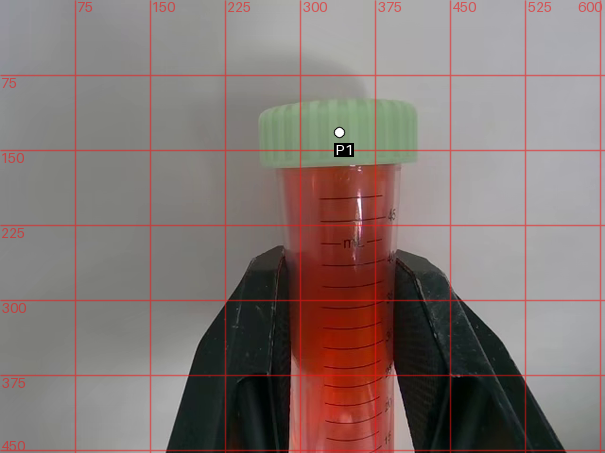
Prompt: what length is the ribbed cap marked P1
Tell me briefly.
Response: Along its longest axis, the ribbed cap marked P1 measures 3.3 cm.

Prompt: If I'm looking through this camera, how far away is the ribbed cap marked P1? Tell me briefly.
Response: The ribbed cap marked P1 has a depth from the camera of 7.1 cm.

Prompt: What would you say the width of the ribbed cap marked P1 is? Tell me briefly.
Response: The true width of the ribbed cap marked P1 is 1.3 cm.

